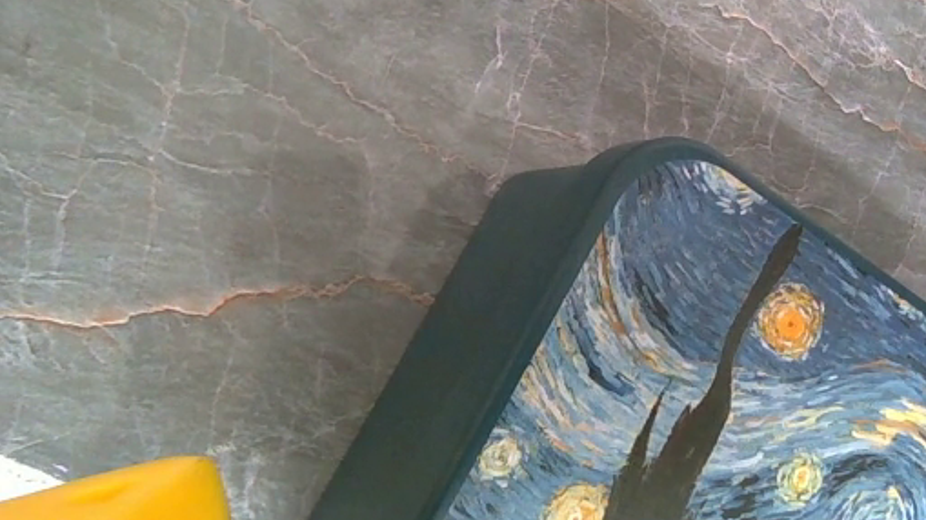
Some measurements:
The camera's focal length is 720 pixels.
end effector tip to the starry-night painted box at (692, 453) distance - 27 millimetres
